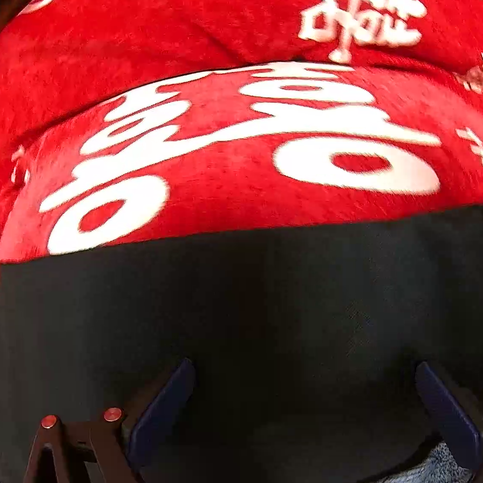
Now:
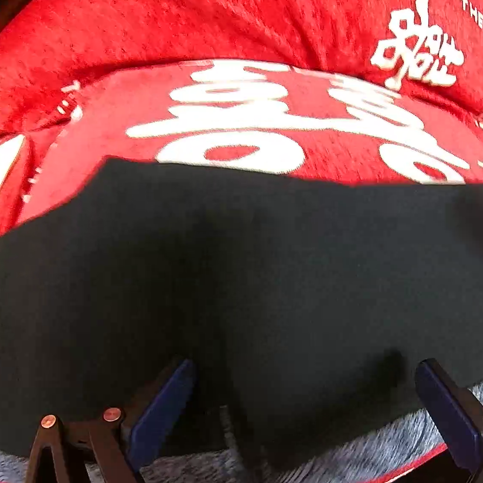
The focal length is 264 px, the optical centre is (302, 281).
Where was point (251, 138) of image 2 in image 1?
[122, 189]
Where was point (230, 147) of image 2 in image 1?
[101, 208]
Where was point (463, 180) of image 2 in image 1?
[423, 164]
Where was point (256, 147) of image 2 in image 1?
[122, 201]
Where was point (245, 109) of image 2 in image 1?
[132, 148]
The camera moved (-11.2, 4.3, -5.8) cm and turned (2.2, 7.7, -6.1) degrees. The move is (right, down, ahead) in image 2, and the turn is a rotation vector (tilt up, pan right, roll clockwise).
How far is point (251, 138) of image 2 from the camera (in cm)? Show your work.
Match in image 1: (122, 189)
Lens distortion: too large to triangulate
Depth by eye ≈ 20.6 cm
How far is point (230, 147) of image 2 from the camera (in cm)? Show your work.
Match in image 1: (101, 208)
Lens distortion: too large to triangulate
Depth by eye ≈ 19.6 cm
